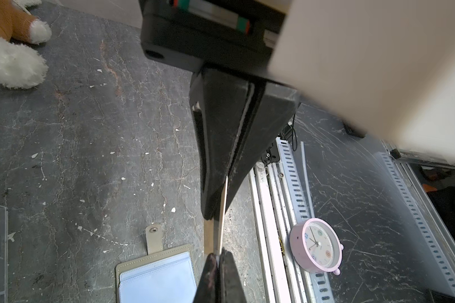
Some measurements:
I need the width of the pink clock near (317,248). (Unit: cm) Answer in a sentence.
The width of the pink clock near (317,248) is 9.7cm.

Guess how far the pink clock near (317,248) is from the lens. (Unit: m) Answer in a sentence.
The pink clock near (317,248) lies at roughly 0.343m from the camera.

